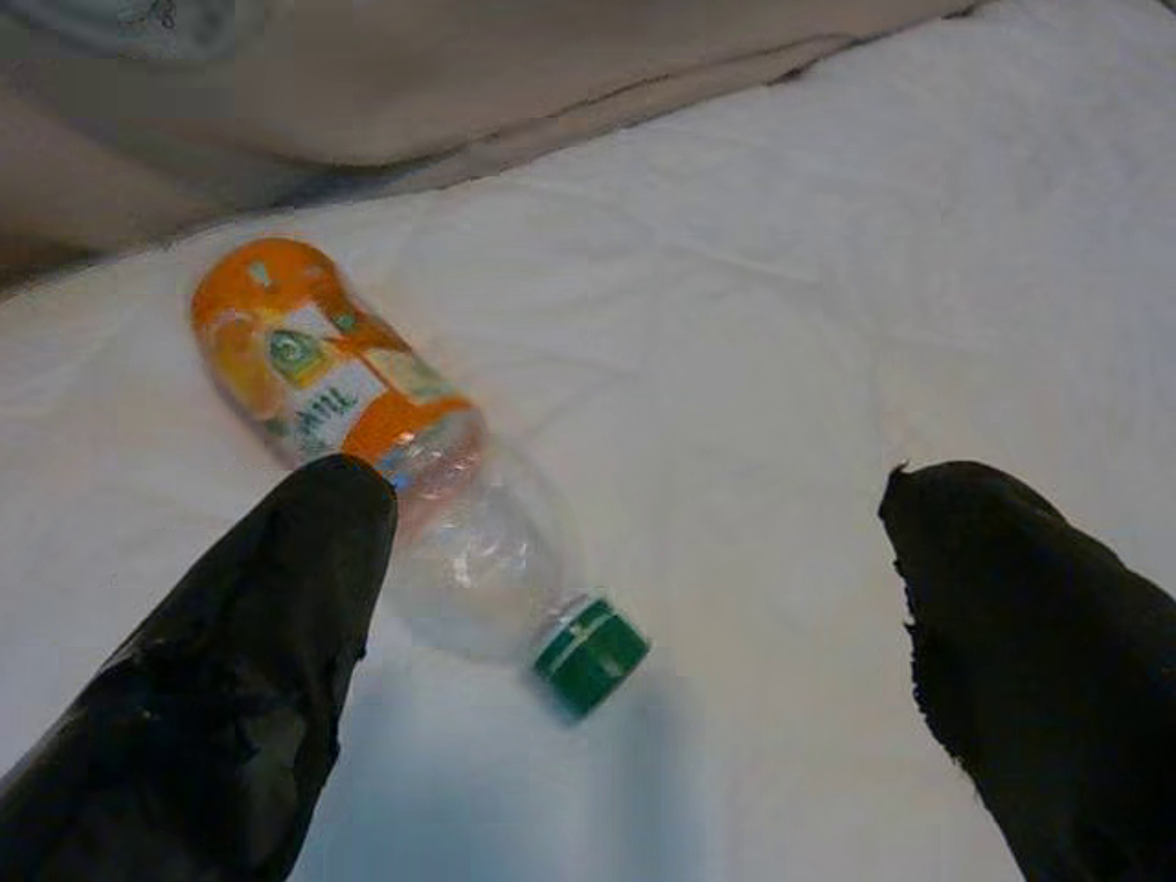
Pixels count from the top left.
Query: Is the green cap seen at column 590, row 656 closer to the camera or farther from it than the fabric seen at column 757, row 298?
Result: Closer.
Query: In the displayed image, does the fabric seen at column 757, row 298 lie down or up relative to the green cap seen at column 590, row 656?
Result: Up.
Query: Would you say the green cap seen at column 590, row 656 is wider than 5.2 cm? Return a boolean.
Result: False
